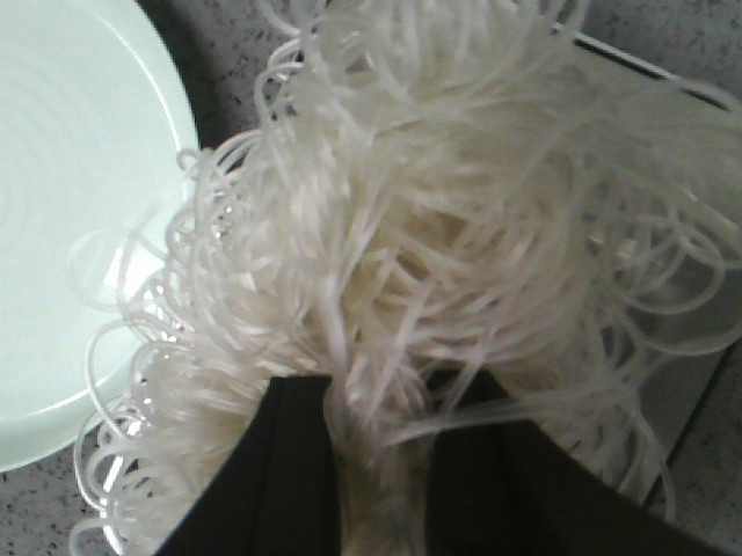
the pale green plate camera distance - 19.5 cm.
